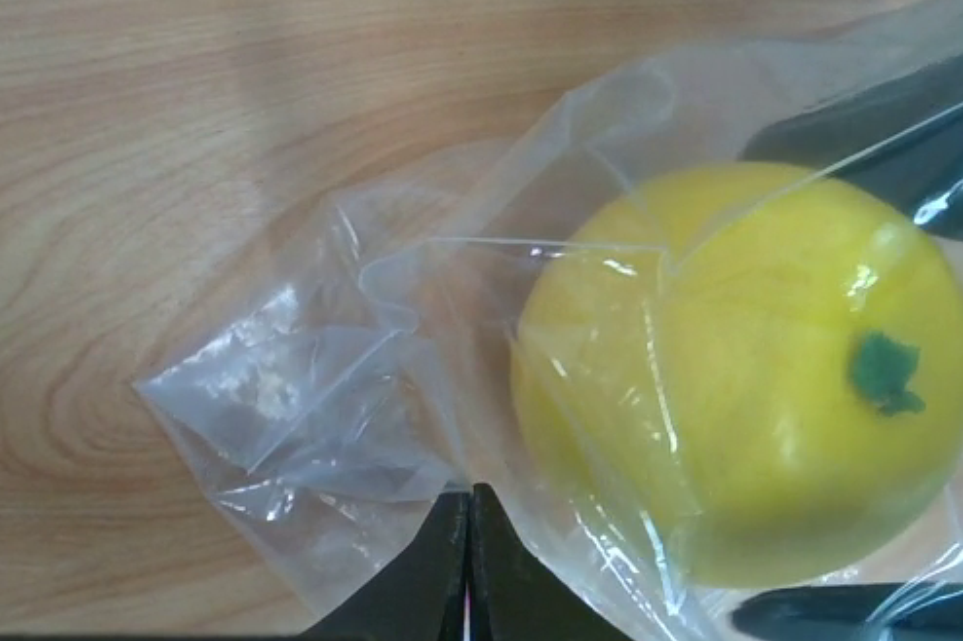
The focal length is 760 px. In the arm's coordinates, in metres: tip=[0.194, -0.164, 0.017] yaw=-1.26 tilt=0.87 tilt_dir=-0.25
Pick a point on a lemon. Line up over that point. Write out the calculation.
Lemon: at (747, 343)
Spot straight below the gripper: (435, 496)
Gap right in the picture ≈ 0.020 m
Gap up in the picture ≈ 0.036 m
Picture right, in the arm's axes = (cos(yaw), sin(yaw)) = (cos(-1.26), sin(-1.26)) = (0.306, -0.952)
Picture up, in the arm's axes = (-sin(yaw), cos(yaw)) = (0.952, 0.306)
Move = gap right × picture right + gap up × picture up = 0.020 × (0.306, -0.952) + 0.036 × (0.952, 0.306) = (0.040, -0.008) m
New position = tip + move = (0.194, -0.164) + (0.040, -0.008) = (0.234, -0.172) m
Distance to move = √(0.040² + (-0.008)²) = 0.041 m
Lined up to begin with (within 0.02 m)? 0.041 ≥ 0.02, so no
